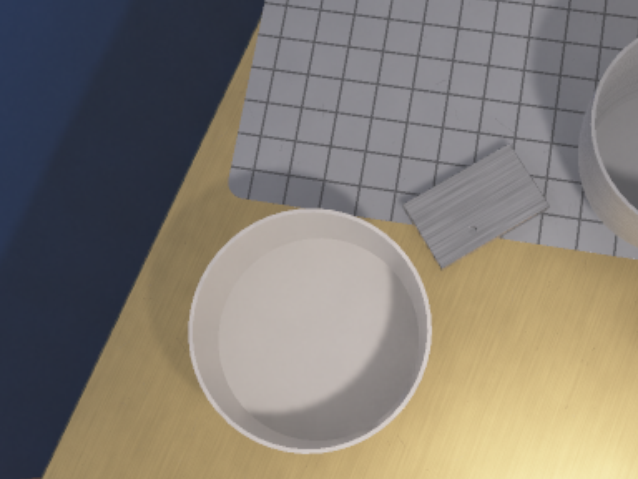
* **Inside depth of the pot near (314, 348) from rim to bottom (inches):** 2.3in
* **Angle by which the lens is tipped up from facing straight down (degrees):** 12 degrees
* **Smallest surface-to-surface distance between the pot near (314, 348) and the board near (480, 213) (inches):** 0.9in
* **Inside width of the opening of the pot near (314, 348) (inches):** 5.4in
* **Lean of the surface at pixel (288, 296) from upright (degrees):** 90 degrees
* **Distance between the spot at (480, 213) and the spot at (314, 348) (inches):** 5.4in
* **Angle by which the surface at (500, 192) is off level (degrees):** 0 degrees
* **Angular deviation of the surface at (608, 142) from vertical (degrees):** 90 degrees
